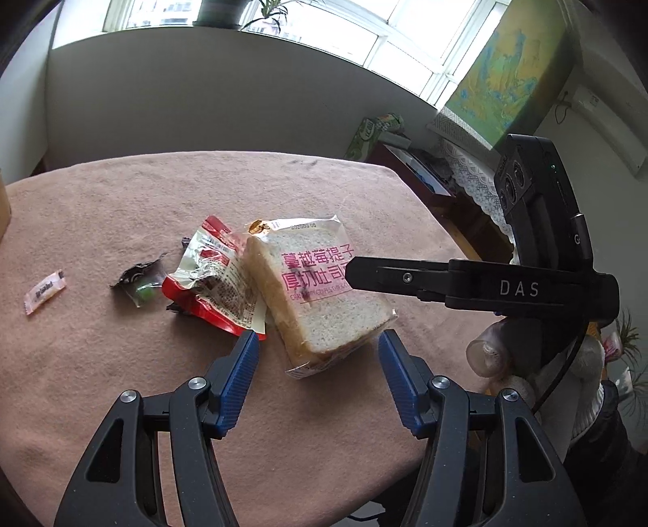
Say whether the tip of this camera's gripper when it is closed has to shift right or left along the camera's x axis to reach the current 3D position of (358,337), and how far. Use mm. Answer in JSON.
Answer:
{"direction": "right", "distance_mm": 26}

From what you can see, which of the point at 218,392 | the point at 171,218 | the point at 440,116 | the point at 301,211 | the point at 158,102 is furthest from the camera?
the point at 440,116

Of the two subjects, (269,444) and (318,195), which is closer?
(269,444)

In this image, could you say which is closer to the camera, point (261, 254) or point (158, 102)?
point (261, 254)

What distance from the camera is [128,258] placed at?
6.28 inches

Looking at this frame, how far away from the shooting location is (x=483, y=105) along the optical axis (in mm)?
940

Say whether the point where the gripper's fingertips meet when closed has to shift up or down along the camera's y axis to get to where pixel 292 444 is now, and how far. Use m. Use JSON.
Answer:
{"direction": "down", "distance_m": 0.074}

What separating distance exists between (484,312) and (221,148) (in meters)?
0.802

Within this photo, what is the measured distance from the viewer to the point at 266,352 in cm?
16.2

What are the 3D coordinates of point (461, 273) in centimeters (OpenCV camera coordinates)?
(6.1, 0.1, 9.4)

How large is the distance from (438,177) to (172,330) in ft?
3.443

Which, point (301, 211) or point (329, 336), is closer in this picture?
point (329, 336)

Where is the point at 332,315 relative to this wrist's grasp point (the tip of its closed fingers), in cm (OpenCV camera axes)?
(0.9, -0.4, 3.3)

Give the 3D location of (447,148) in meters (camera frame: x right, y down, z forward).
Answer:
(0.648, -0.615, 1.036)

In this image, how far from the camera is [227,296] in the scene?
0.497 feet

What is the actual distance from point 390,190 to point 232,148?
0.561 meters

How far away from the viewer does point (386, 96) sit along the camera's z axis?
0.764 metres

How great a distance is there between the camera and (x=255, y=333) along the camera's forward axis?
0.115 meters

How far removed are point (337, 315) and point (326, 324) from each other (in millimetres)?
12

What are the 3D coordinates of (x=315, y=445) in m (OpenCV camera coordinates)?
(-0.003, 0.112, 0.131)

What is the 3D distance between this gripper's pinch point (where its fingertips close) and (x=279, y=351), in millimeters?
50

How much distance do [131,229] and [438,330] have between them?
0.316m

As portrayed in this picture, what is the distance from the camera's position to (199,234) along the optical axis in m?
0.167

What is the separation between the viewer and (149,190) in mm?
210

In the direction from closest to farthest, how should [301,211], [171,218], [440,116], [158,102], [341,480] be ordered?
[341,480] < [171,218] < [301,211] < [158,102] < [440,116]

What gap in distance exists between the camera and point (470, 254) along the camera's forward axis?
982 mm

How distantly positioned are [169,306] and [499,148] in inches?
82.26
